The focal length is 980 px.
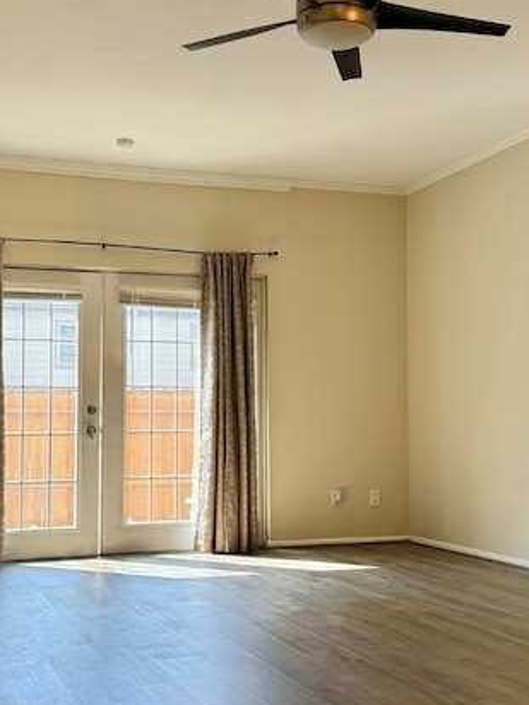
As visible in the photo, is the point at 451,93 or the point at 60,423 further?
the point at 60,423

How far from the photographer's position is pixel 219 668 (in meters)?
3.72

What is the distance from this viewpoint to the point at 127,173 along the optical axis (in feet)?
23.8

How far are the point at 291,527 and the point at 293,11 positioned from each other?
13.9 feet

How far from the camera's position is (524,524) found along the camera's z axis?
634cm

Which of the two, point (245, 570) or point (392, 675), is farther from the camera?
point (245, 570)

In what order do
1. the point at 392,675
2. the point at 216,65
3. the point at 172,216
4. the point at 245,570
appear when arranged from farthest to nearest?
the point at 172,216 → the point at 245,570 → the point at 216,65 → the point at 392,675

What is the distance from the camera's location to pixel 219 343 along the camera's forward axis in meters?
7.26

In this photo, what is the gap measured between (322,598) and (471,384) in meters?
2.40

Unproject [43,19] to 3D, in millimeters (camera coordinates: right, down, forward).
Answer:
(-1017, -1534, 4550)

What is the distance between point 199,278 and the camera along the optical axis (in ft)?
24.3

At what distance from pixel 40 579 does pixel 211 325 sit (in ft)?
7.43

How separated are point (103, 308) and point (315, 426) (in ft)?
6.16

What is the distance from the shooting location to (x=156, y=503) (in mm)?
7246

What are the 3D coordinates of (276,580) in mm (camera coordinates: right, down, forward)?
(72, 1366, 5858)

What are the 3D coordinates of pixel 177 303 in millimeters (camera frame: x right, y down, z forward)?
(-654, -365, 7369)

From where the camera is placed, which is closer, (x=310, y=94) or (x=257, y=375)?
(x=310, y=94)

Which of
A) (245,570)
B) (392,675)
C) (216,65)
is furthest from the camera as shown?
(245,570)

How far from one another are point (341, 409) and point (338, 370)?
0.31 metres

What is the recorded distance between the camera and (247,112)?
5929mm

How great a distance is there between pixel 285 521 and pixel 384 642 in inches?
133

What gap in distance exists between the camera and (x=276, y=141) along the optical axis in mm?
6596

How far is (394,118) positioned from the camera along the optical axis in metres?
6.12
